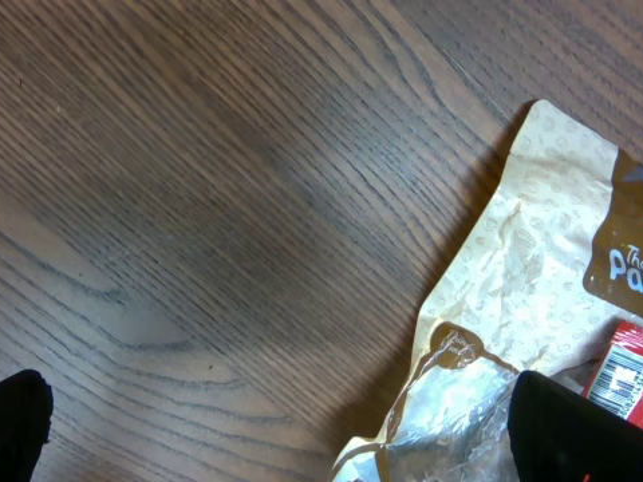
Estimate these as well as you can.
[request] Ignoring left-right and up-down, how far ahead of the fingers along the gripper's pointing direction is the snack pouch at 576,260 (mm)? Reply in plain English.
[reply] Only counting the approach direction, the snack pouch at 576,260 is forward of the fingertip plane by 77 mm.
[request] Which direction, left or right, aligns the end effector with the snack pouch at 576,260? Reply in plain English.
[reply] For alignment with the snack pouch at 576,260, the direction of travel is right.
